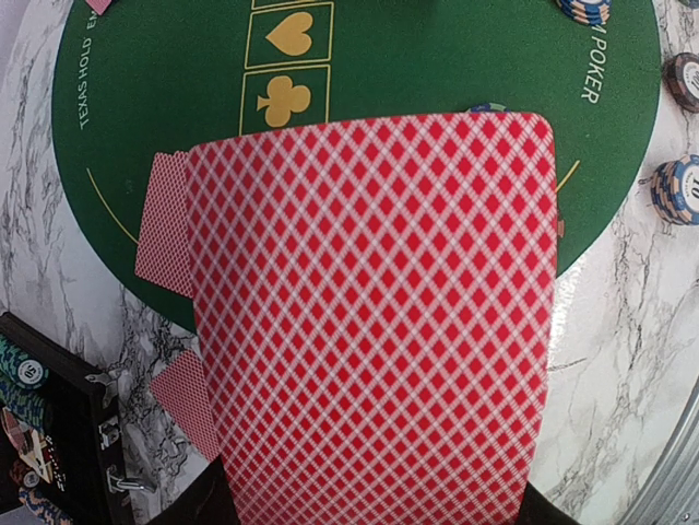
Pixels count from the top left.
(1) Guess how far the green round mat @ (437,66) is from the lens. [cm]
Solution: 18.3
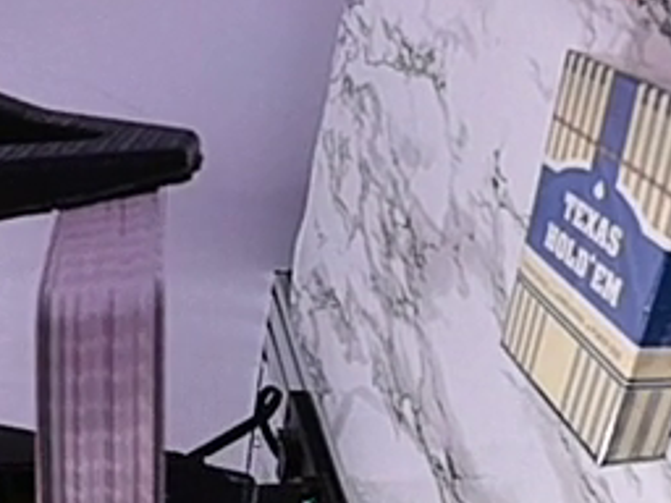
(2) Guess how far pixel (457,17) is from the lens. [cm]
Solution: 36.0
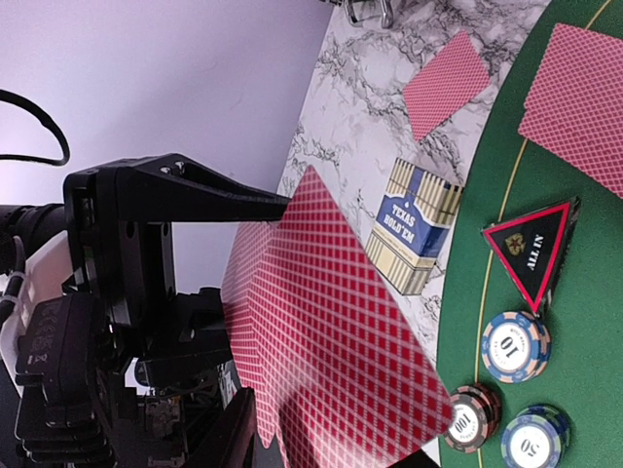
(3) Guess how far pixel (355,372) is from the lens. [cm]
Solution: 7.5
